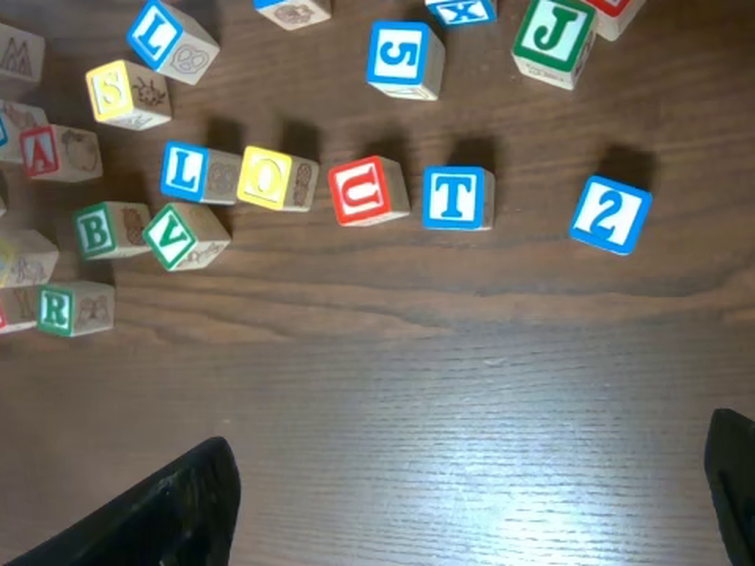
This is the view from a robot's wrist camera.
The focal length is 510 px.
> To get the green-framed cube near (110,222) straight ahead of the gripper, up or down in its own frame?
down
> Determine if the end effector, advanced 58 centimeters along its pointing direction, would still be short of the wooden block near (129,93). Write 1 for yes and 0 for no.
0
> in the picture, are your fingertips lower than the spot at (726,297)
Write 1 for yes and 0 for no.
1
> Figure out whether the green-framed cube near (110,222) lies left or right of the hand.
left
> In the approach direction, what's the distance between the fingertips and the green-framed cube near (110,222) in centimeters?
around 22.0 centimeters
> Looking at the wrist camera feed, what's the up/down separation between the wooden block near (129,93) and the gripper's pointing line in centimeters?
up: 4.8 centimeters
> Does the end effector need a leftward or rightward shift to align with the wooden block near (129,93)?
left
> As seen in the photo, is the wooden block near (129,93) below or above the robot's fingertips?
above
